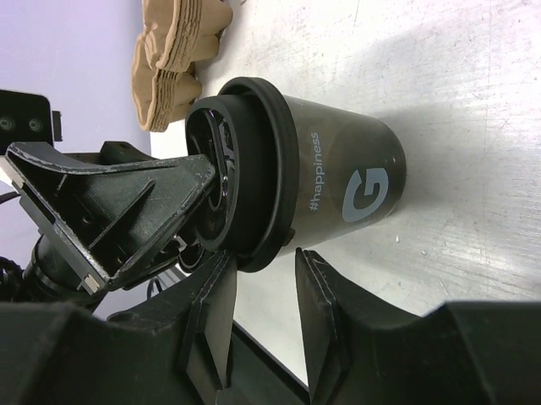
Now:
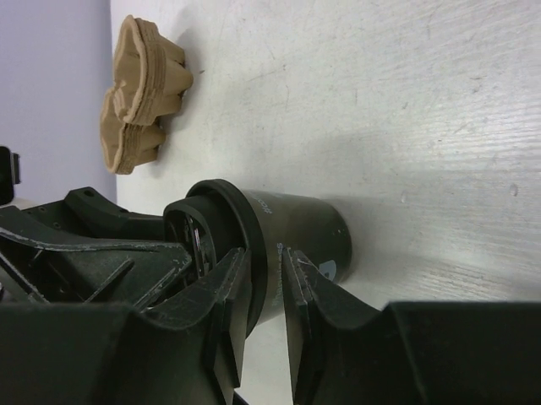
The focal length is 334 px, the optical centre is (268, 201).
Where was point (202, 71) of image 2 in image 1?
[244, 1]
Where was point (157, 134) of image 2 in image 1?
[193, 85]
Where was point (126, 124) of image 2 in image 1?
[159, 71]
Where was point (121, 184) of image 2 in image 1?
[156, 148]
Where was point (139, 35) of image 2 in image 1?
out of view
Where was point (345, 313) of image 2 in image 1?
on the gripper
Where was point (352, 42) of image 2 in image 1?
out of view
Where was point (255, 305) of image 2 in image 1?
moved
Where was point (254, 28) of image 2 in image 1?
out of view
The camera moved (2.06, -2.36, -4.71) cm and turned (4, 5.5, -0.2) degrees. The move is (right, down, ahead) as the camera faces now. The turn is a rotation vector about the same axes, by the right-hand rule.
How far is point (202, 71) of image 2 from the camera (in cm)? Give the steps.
In image 1: (244, 1)
Lens distortion: small
Corrected for the turn = (244, 1) rotated by (-4, -5.5, 0.2) degrees = (214, 29)
Disparity in y = 29 - 71 = -42 px
Pixels from centre = 29 - 201 = -172 px
Depth = (focal length × move down - pixels from centre × move ahead) / disparity = (334 × (-2.36) - (-172) × (-4.71)) / (-42) = (-788.24 - 810.12) / (-42) = -1598.36 / (-42) = 38.1 cm
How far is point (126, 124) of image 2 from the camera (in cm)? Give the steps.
In image 1: (159, 71)
Lens distortion: small
Corrected for the turn = (159, 71) rotated by (-4, -5.5, 0.2) degrees = (126, 93)
Disparity in y = 93 - 124 = -31 px
Pixels from centre = 93 - 201 = -108 px
Depth = (focal length × move down - pixels from centre × move ahead) / disparity = (334 × (-2.36) - (-108) × (-4.71)) / (-31) = (-788.24 - 508.68) / (-31) = -1296.92 / (-31) = 41.8 cm
